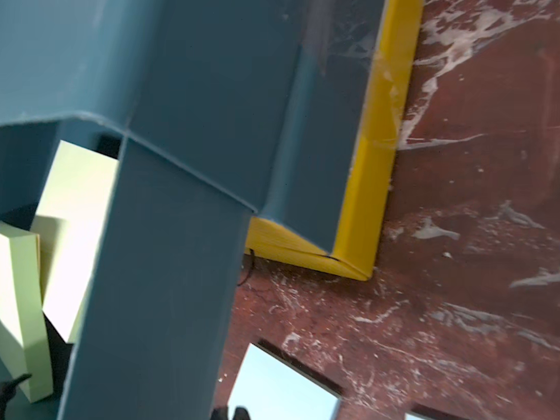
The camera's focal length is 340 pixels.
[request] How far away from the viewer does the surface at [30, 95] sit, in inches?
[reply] 3.6 inches, roughly.
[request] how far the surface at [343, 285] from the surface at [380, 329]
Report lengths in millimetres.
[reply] About 38 millimetres apart.
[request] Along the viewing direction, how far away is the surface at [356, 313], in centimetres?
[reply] About 25.9 centimetres.
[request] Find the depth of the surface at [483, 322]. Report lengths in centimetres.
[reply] It's 22.5 centimetres away.
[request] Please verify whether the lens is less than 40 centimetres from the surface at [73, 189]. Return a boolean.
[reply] true
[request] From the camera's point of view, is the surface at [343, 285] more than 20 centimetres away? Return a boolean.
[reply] true
